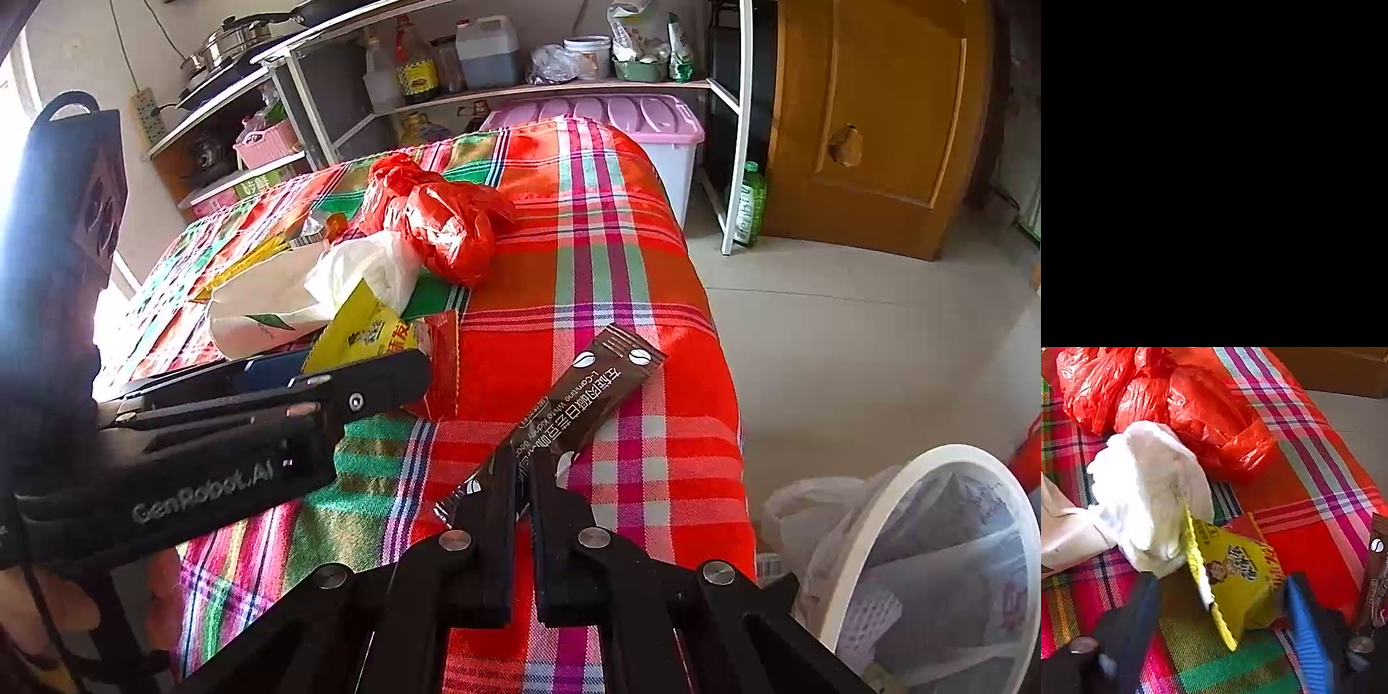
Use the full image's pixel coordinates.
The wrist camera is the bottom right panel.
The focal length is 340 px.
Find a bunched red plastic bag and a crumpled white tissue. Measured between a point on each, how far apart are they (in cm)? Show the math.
Bunched red plastic bag: at (1162, 393), depth ~ 13.9 cm
Crumpled white tissue: at (1154, 487), depth ~ 11.1 cm
Gap in the image plane ~ 4.1 cm
Depth gap = 13.9 - 11.1 = 2.8 cm
Total distance = sqrt(gap in the image plane**2 + depth gap**2) = sqrt(4.1**2 + 2.8**2) = 5.0 cm
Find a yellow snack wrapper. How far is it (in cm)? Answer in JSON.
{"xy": [1236, 575], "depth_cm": 11.2}
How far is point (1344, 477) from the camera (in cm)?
19.8
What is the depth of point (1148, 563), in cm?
11.9
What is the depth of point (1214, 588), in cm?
10.7
